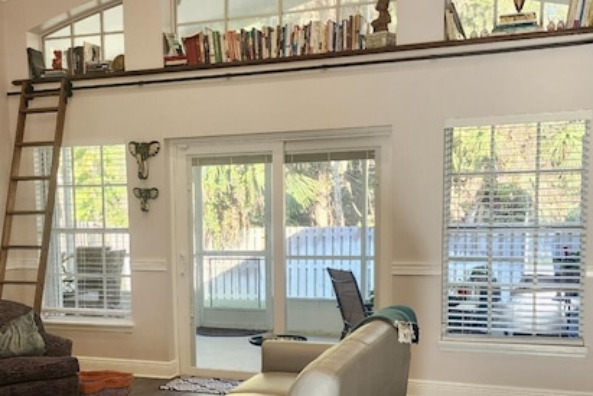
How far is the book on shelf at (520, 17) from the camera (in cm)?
550.2
